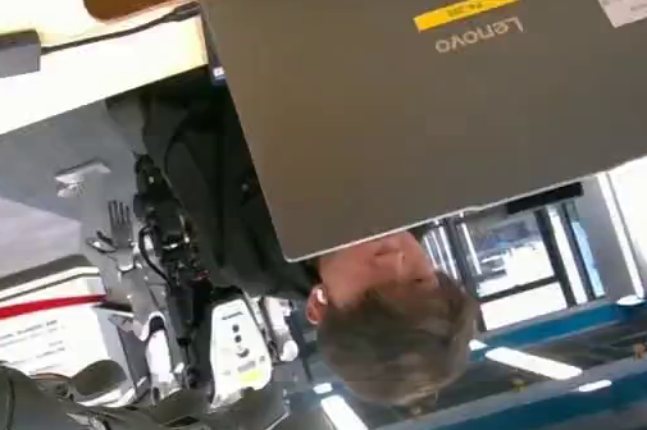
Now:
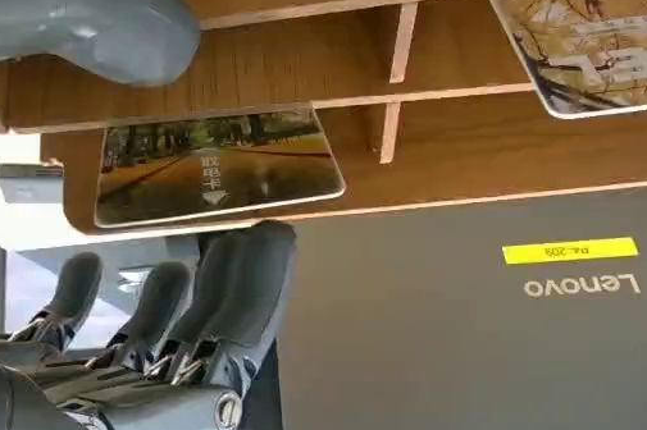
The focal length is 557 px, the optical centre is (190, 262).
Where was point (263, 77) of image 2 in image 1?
out of view
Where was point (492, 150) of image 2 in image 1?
out of view
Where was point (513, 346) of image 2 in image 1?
[433, 94]
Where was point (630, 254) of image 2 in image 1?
[514, 0]
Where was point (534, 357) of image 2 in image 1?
[450, 99]
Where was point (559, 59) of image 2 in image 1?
out of view
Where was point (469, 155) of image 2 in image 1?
out of view
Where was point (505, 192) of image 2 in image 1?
out of view
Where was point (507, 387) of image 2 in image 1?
[433, 127]
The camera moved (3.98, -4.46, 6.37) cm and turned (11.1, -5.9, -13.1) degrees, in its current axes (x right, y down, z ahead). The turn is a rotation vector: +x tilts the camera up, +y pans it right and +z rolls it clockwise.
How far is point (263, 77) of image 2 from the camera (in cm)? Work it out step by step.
In image 1: out of view, so can't triangulate
Estimated depth: about 13.8 cm
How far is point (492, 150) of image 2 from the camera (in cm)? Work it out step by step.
In image 1: out of view, so can't triangulate
Estimated depth: about 15.2 cm
